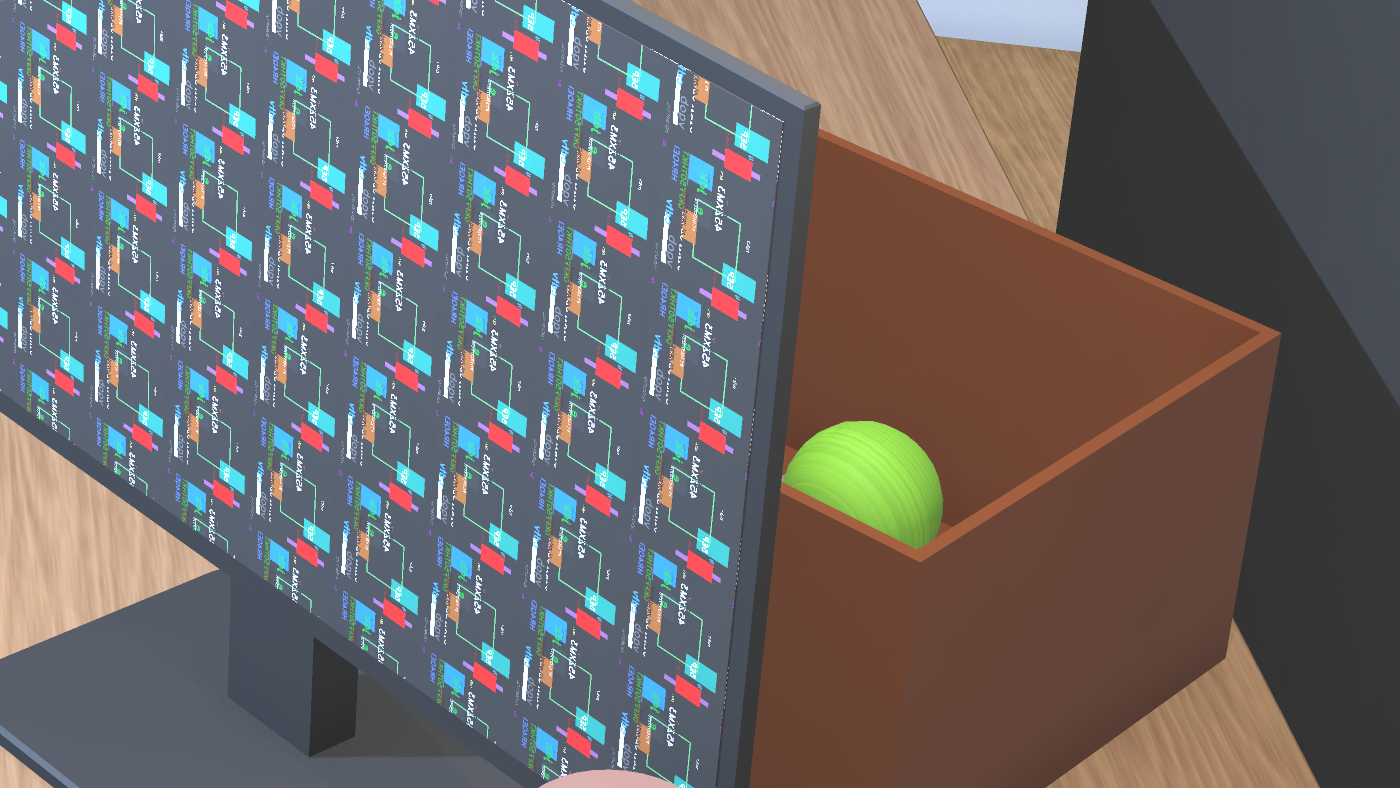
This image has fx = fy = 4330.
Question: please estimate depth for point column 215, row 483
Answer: Judging by eye, point column 215, row 483 is 178 centimetres from the camera.

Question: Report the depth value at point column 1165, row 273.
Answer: In this image, the depth of point column 1165, row 273 is roughly 286 centimetres.

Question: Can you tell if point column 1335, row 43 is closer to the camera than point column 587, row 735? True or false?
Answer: false

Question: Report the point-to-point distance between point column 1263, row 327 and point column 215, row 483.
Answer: The segment joining point column 1263, row 327 and point column 215, row 483 has a length of 46 centimetres.

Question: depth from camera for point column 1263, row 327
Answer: The camera is separated from point column 1263, row 327 by 187 centimetres.

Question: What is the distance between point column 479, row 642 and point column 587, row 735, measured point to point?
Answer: A string stretched from point column 479, row 642 to point column 587, row 735 would measure 6 centimetres.

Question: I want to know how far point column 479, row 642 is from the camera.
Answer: The distance between the lens and point column 479, row 642 is 168 centimetres.

